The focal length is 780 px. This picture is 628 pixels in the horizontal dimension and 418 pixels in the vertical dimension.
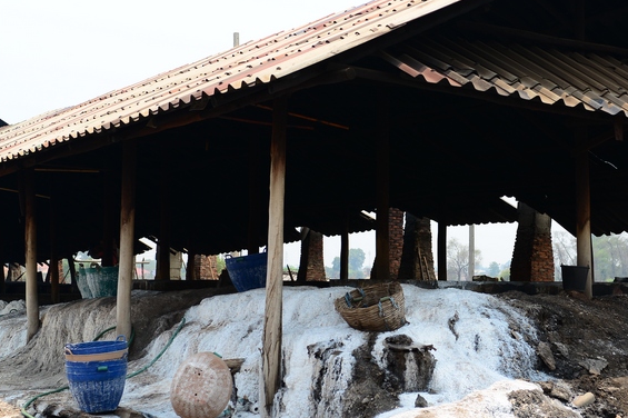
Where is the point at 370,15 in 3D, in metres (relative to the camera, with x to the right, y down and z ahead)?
(0.71, -2.36, 9.49)

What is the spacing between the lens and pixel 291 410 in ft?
24.5

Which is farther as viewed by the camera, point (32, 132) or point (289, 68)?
point (32, 132)

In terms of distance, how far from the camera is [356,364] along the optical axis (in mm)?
7212

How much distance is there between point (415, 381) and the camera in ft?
22.8

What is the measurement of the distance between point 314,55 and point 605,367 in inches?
157

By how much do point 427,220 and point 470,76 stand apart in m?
9.02

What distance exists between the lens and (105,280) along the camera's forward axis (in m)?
13.9

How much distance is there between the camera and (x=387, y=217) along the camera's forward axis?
9145mm

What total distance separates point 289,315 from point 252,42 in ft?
24.4

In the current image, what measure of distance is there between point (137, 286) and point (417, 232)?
568 centimetres

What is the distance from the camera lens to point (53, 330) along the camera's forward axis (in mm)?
12903

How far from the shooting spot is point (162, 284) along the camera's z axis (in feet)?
45.2

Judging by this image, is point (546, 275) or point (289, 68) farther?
point (546, 275)

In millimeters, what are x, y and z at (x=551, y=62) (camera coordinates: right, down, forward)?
(2745, -1685, 8783)

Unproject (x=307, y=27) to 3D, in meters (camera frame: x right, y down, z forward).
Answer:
(-0.08, -2.92, 12.63)

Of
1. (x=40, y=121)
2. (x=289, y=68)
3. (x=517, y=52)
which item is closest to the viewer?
(x=289, y=68)

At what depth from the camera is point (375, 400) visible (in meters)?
6.83

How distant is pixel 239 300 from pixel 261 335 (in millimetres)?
1113

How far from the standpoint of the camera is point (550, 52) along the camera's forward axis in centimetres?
918

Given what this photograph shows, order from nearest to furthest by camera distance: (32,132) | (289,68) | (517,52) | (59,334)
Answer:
(289,68) → (517,52) → (59,334) → (32,132)

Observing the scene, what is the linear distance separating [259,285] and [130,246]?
174 centimetres

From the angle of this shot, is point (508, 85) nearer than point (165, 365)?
Yes
